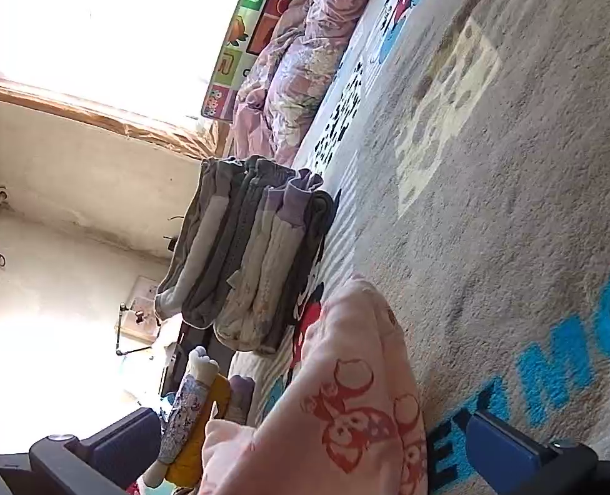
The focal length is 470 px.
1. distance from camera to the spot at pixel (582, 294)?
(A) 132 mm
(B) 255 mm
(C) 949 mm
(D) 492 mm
A
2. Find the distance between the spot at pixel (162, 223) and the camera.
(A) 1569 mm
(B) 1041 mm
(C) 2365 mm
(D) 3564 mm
C
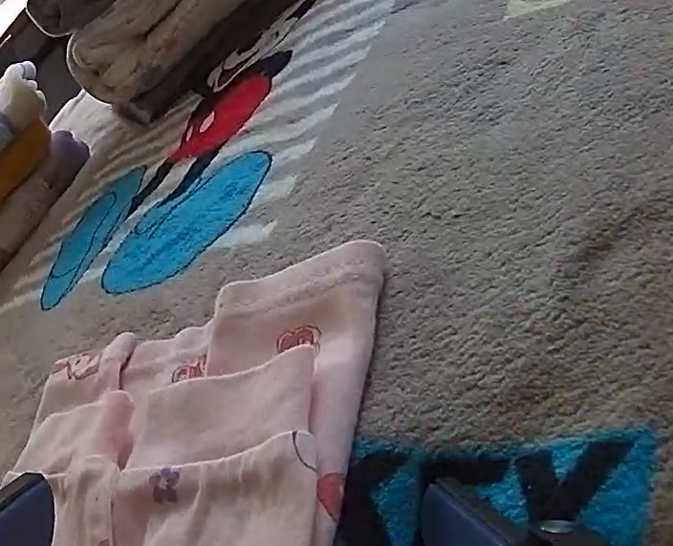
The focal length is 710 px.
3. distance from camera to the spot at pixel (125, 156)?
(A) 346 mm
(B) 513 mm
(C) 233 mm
B
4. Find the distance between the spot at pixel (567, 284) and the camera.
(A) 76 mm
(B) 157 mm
B
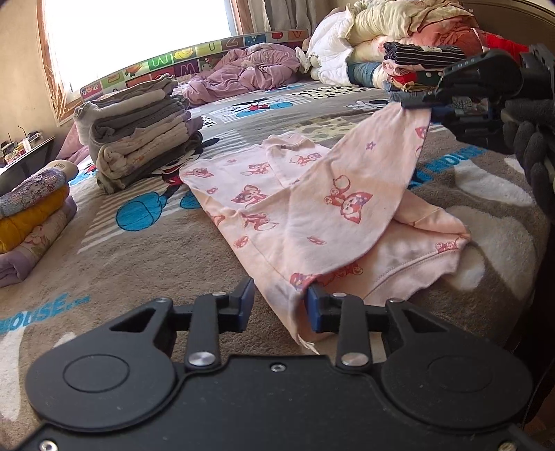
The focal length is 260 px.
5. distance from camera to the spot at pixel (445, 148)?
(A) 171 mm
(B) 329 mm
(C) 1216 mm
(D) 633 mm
B
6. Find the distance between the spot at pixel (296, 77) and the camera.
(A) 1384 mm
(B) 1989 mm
A
